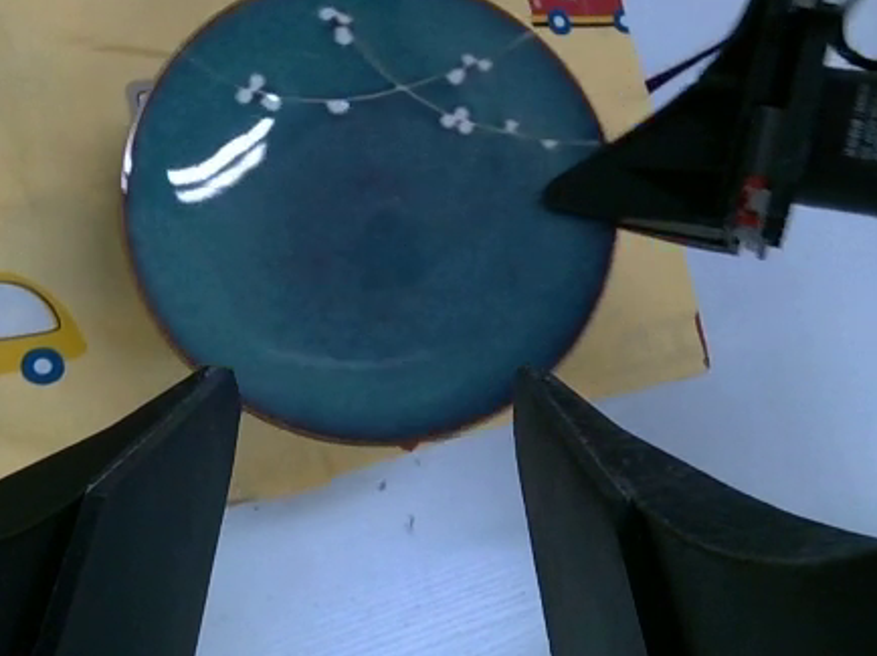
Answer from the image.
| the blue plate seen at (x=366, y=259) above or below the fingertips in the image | Above. |
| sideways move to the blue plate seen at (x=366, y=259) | 1 centimetre left. |
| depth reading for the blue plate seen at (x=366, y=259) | 35 centimetres. |
